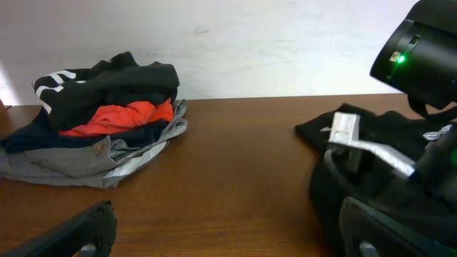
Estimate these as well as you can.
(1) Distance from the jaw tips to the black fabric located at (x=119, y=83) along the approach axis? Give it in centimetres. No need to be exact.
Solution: 29
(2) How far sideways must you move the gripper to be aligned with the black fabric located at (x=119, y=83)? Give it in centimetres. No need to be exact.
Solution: 18 left
